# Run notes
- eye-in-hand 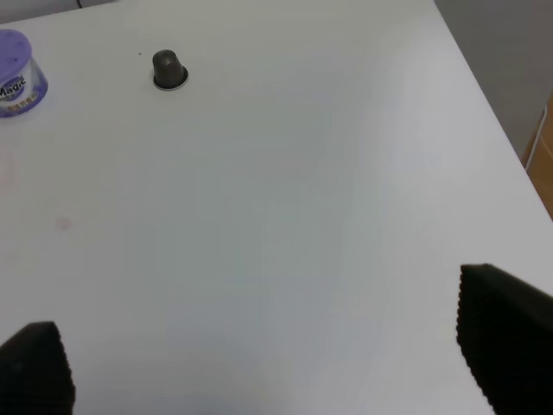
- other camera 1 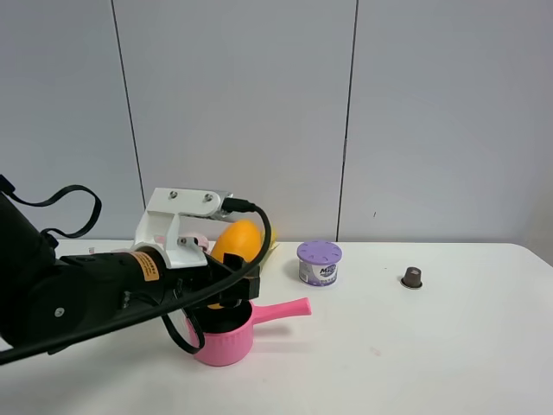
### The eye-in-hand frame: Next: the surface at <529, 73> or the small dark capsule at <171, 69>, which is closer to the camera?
The small dark capsule at <171, 69>

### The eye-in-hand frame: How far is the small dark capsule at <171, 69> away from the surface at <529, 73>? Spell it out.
Seventy-four centimetres

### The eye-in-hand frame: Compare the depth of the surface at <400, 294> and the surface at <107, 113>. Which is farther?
The surface at <107, 113>

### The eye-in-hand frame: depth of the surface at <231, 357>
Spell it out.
Thirty-seven centimetres

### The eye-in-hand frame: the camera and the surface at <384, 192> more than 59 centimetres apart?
No

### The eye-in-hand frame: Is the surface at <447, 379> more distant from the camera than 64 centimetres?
No

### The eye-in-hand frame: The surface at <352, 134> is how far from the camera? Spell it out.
Fifty centimetres

